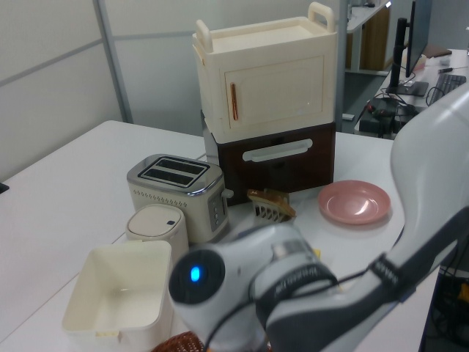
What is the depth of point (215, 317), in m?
0.476
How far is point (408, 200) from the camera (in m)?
0.479
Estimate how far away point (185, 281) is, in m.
0.482
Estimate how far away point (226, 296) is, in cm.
47.0
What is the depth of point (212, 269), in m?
0.476
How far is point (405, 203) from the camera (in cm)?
48.4
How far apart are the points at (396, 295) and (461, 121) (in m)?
0.196
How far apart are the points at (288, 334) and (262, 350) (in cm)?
19.1
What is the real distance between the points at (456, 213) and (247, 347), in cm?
29.3
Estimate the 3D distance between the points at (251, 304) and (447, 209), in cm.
24.5
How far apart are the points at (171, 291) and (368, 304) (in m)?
0.208
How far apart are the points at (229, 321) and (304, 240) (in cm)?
12.9
